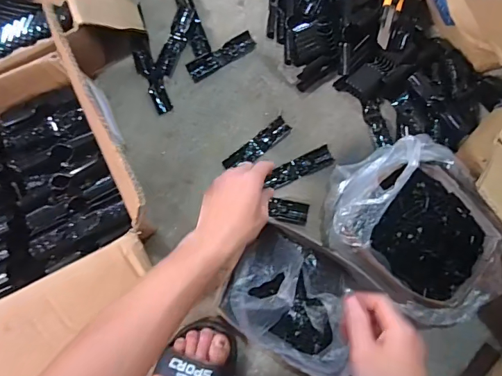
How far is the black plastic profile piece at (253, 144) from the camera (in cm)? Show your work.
Endpoints: (225, 169), (285, 122)
Actual span ≈ 12.9 cm
Span in the image = √((285 − 225)² + (169 − 122)²) = 76 px
Focal length ≈ 420 px
Distance = focal length × actual span / span in the image = 420 × 12.9 / 76 = 71.3 cm
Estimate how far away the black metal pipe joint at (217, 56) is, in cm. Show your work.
Endpoints: (189, 74), (253, 38)
Actual span ≈ 13.0 cm
Span in the image = √((253 − 189)² + (74 − 38)²) = 73 px
Distance = focal length × actual span / span in the image = 420 × 13.0 / 73 = 74.8 cm
